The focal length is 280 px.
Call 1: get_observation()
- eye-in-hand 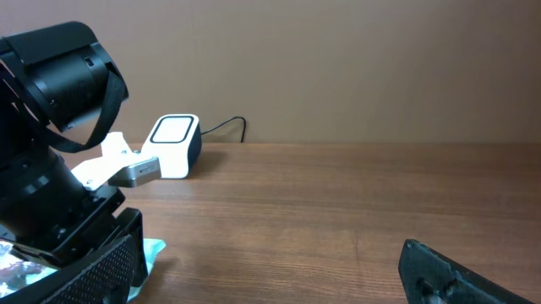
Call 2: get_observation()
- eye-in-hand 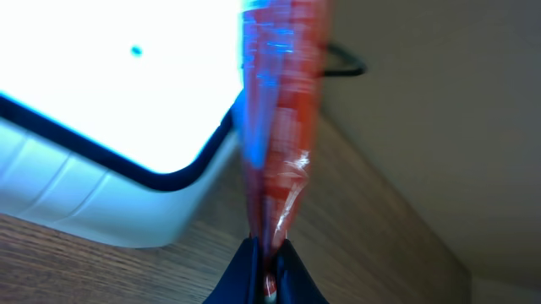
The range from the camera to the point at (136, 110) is 88 mm.
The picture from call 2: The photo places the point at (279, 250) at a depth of 81 mm.
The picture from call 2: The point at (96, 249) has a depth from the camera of 132 mm.
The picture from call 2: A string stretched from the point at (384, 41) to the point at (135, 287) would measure 211 mm.
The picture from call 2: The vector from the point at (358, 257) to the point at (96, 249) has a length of 253 mm.
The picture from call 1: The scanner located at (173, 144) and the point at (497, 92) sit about 634 mm from each other.
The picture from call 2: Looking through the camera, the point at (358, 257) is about 296 mm away.
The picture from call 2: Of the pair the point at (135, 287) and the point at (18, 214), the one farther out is the point at (135, 287).
